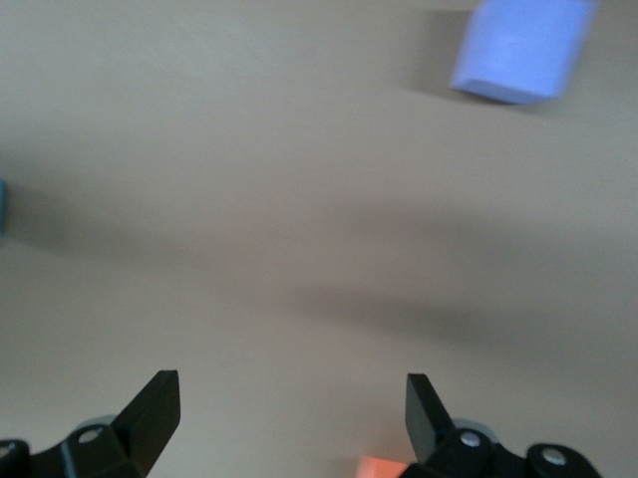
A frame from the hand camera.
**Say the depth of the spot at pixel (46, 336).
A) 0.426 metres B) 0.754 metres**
A

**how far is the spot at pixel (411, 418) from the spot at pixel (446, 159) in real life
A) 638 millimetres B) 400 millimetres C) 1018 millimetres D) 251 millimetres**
D

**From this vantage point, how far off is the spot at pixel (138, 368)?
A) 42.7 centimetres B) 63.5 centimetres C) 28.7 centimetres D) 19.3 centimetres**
A

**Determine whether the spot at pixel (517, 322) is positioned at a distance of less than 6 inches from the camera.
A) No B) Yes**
A

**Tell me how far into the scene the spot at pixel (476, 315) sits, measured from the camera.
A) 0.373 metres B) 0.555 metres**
A

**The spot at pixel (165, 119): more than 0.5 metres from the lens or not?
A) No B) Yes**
A

